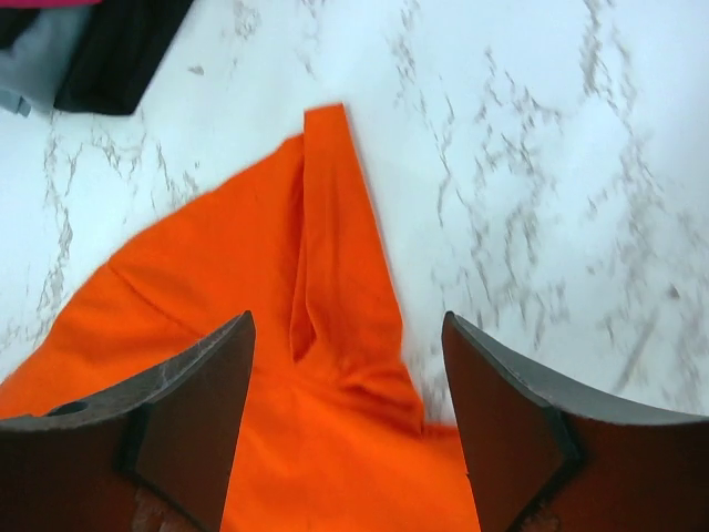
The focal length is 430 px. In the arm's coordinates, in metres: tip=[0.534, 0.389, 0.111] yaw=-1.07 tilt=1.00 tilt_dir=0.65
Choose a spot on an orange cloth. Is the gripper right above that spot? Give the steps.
Orange cloth: pixel (338, 453)
Where the gripper would land: (384, 324)
Error right in the image ≈ -0.027 m
Error up in the image ≈ -0.068 m
Image right, in the arm's axes = (cos(yaw), sin(yaw)) = (cos(-1.07), sin(-1.07)) = (0.480, -0.877)
Image up, in the arm's axes = (-sin(yaw), cos(yaw)) = (0.877, 0.480)
Move = error right × image right + error up × image up = -0.027 × (0.480, -0.877) + (-0.068) × (0.877, 0.480) = (-0.073, -0.009) m
Goal = tip + move = (0.534, 0.389) + (-0.073, -0.009) = (0.461, 0.380) m
Distance to move = √((-0.073)² + (-0.009)²) = 0.074 m
Lined up (within 0.02 m)? 0.074 ≥ 0.02, so no
